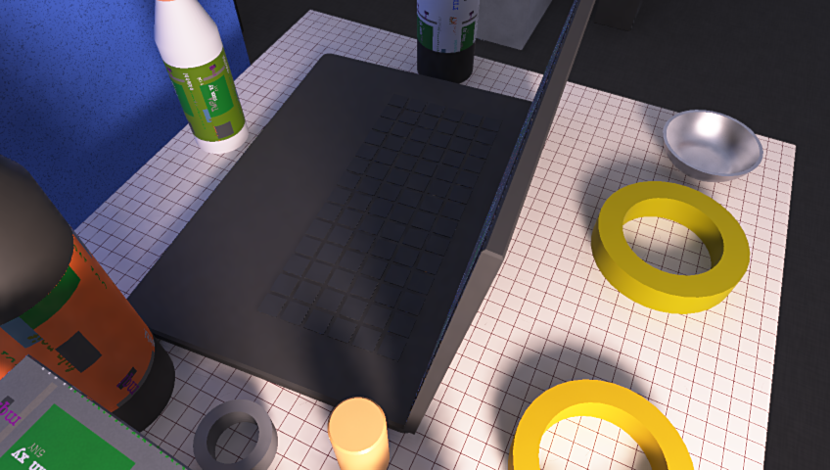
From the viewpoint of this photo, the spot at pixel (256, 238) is 46 cm away.
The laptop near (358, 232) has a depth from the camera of 46 cm.
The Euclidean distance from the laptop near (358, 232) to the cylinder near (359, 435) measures 19 cm.
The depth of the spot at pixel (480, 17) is 197 cm.
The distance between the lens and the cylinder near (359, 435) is 31 cm.
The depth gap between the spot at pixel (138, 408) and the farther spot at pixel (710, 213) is 10 cm.
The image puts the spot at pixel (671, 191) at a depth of 47 cm.
